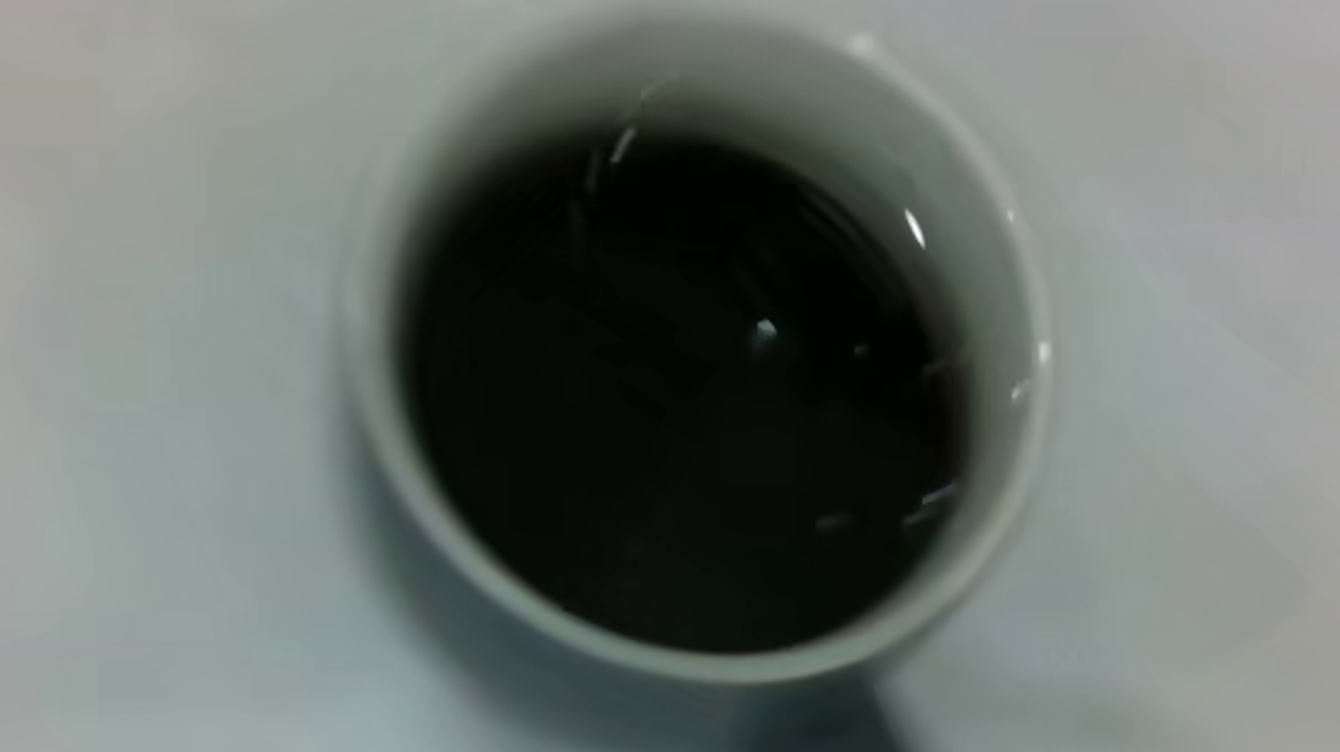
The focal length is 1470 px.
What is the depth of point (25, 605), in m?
0.26
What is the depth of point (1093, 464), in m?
0.27
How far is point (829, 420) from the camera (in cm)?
27.2
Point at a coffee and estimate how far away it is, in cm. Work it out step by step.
Position in the image: (685, 384)
Opposite edges: (443, 218), (916, 562)
Span in pixels = sqrt((916 - 443)^2 + (562 - 218)^2) = 585 px
Actual span: about 10.7 cm
Distance = focal length * actual span / span in pixels = 1470 * 10.7 / 585 = 26.9 cm
